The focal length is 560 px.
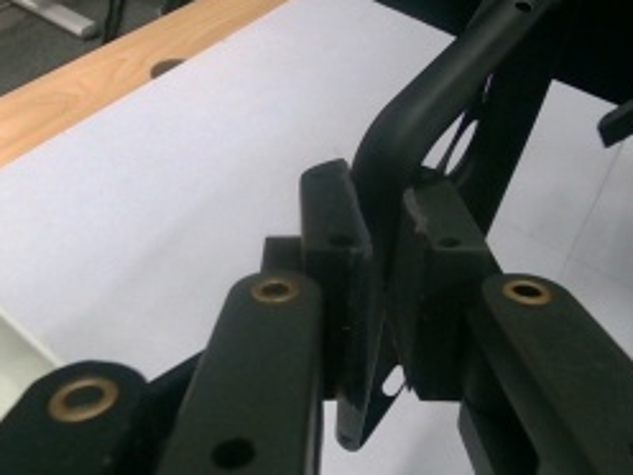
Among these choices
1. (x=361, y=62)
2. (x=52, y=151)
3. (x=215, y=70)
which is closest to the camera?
(x=52, y=151)

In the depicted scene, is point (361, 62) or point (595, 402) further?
point (361, 62)

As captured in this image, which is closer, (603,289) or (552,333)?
(552,333)

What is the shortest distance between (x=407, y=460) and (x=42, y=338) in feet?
0.750

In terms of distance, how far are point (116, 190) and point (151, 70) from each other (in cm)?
19.6

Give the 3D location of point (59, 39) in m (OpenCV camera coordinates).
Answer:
(-0.791, -0.609, 1.747)

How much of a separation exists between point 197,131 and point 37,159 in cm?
12.7

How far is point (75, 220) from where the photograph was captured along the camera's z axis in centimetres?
40.1

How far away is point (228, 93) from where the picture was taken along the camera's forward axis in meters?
0.523

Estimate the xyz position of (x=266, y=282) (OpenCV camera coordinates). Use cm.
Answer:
(-0.7, 0.7, 8.4)

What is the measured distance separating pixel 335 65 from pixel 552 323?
21.12 inches

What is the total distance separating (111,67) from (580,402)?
23.08 inches

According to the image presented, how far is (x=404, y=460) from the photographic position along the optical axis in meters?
0.310

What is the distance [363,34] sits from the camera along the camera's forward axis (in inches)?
24.53

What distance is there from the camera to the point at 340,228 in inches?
3.69

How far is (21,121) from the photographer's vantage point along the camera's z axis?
0.496 metres

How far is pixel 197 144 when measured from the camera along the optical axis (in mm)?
470

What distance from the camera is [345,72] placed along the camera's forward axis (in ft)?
1.863

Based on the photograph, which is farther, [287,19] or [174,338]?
[287,19]

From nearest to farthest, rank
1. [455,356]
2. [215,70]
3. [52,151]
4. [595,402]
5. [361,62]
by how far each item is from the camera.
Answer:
[595,402] → [455,356] → [52,151] → [215,70] → [361,62]

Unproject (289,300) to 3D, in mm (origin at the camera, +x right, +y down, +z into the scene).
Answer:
(-4, 9, 80)

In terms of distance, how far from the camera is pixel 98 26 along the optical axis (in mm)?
1799
